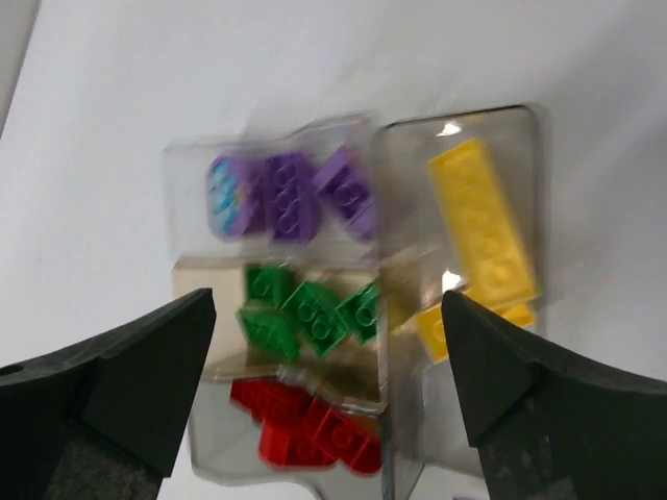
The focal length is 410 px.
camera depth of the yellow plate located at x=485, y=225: 220 millimeters.
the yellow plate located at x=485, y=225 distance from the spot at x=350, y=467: 174 millimeters.
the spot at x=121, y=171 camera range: 410 millimeters.
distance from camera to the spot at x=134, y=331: 100 millimeters.
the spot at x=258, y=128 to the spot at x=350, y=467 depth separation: 59 millimeters.
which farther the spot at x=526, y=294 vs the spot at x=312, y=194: The spot at x=312, y=194.
